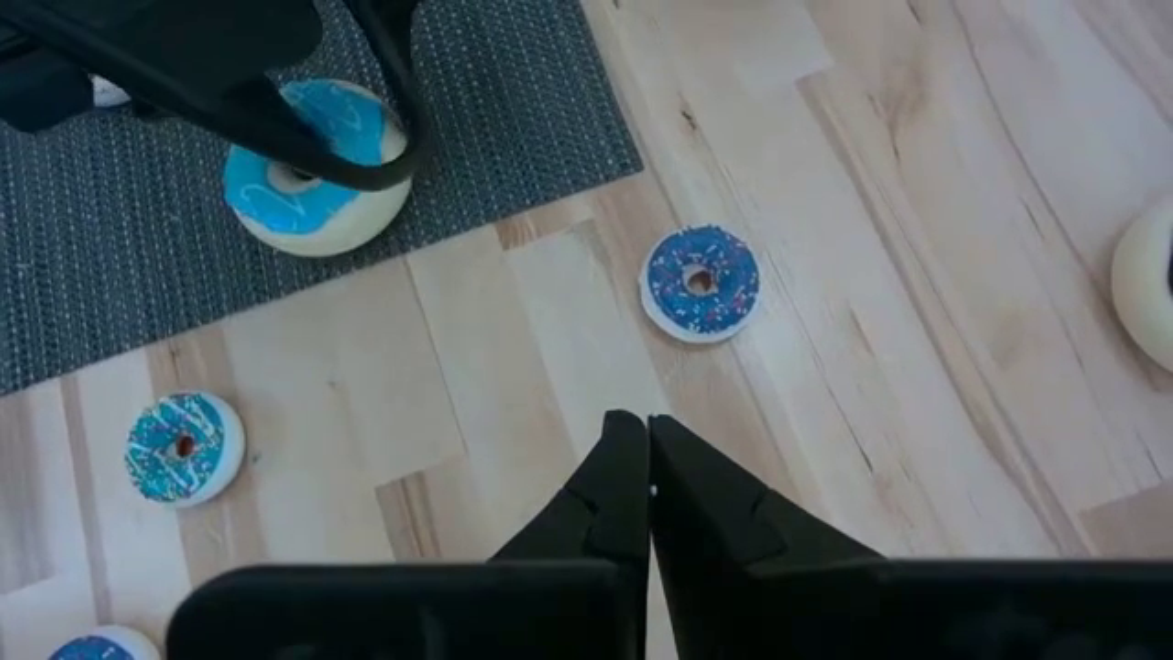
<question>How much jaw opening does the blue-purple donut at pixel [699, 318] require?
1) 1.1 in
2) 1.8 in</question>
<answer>2</answer>
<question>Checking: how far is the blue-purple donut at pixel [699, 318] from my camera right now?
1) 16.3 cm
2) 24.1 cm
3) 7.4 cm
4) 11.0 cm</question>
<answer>2</answer>
